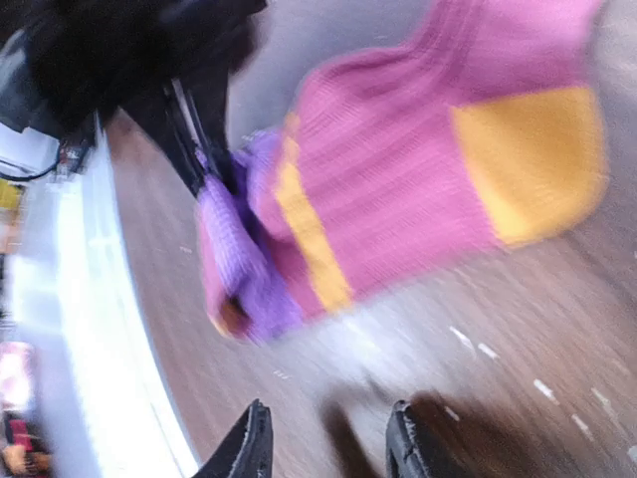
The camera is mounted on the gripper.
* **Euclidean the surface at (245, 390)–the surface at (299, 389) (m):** 0.03
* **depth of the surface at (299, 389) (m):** 0.11
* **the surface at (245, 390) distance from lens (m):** 0.13
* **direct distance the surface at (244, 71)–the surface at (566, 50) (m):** 0.16
